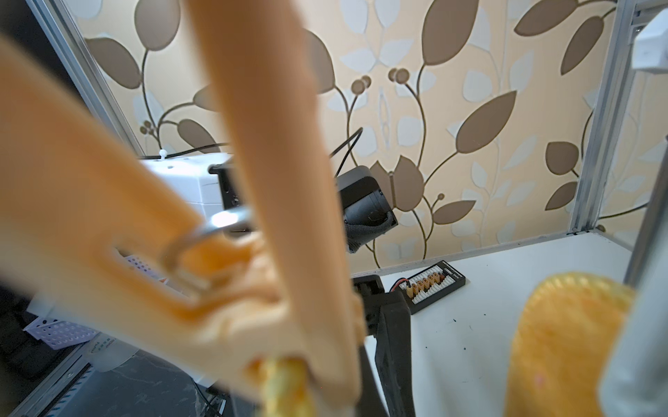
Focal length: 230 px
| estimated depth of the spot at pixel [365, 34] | 45.2 centimeters |
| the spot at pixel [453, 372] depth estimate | 36.8 centimeters |
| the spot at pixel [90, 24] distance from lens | 44.2 centimeters |
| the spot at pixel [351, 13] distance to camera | 43.9 centimeters |
